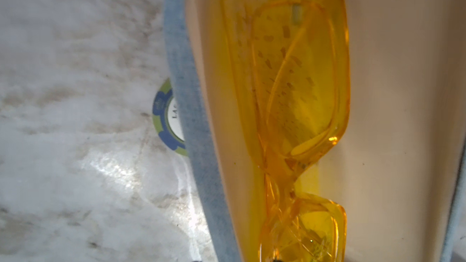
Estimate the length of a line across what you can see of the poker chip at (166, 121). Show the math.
Real size: about 2.9 cm
Edges: (159, 88), (172, 150)
Size in the image = sqrt((172 - 159)^2 + (150 - 88)^2) = 63 px
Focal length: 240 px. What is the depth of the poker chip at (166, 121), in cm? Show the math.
Distance = focal length * real size / size in the image = 240 * 2.9 / 63 = 11.0 cm
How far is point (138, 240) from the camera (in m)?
0.141
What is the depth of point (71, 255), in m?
0.141
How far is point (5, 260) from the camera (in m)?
0.138
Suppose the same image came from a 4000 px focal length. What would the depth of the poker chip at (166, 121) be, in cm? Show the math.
Distance = focal length * real size / size in the image = 4000 * 2.9 / 63 = 184.1 cm
